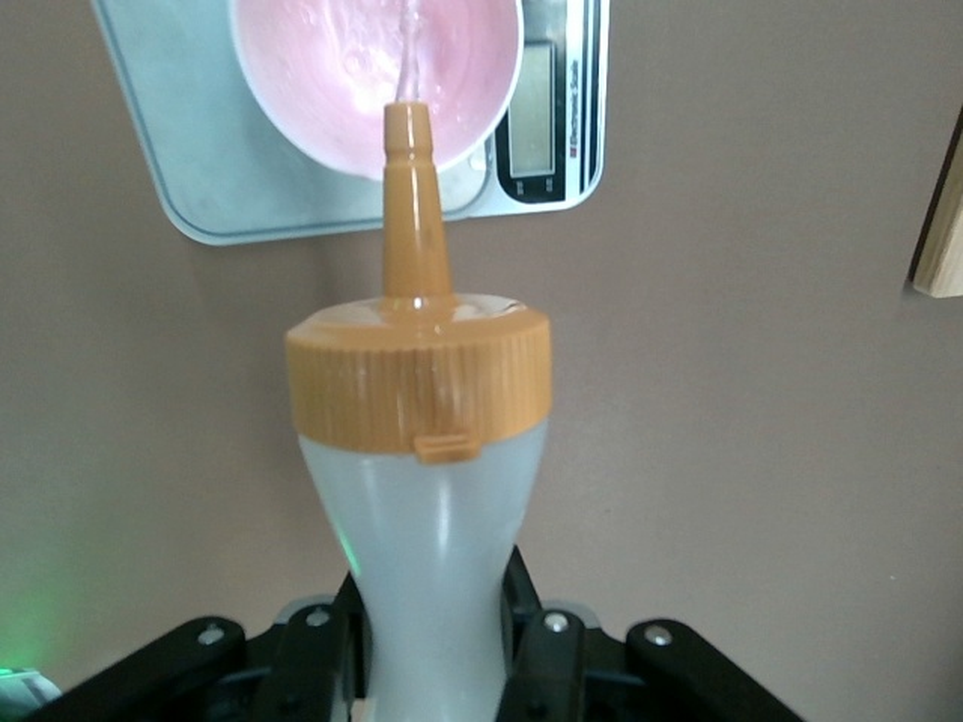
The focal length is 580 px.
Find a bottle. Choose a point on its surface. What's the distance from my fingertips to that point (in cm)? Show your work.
Where the fingertips would meet: at (446, 575), depth ~ 16.4 cm
Bottle: at (423, 382), depth ~ 10.3 cm
Ahead = object depth - fingertip depth = 10.3 - 16.4 = -6.1 cm
Right of the fingertips ~ 0.0 cm
Down from the fingertips ~ -5.6 cm
Total distance = sqrt(ahead**2 + right**2 + down**2) = sqrt((-6.1)**2 + 0.0**2 + (-5.6)**2) = 8.3 cm
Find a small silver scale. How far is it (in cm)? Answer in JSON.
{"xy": [235, 184], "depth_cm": 24.8}
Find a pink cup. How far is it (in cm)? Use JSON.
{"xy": [319, 59], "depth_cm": 16.6}
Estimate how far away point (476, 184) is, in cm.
26.1
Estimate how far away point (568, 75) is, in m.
0.26
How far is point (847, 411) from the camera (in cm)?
40.0
